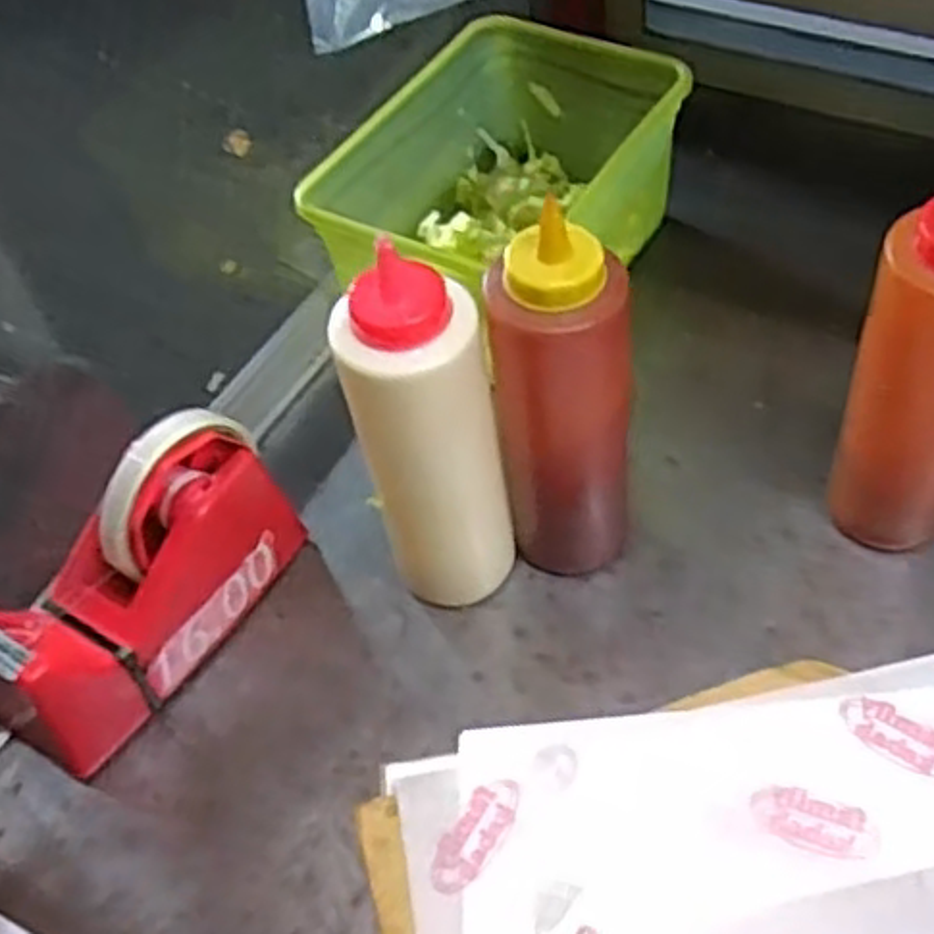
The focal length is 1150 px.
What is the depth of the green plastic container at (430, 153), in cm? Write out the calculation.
Endpoints: (296, 186), (670, 186)
Actual size: about 22.1 cm
Apparent size = 670 - 296 = 374 px
Depth = focal length * actual size / apparent size = 1150 * 22.1 / 374 = 68.0 cm
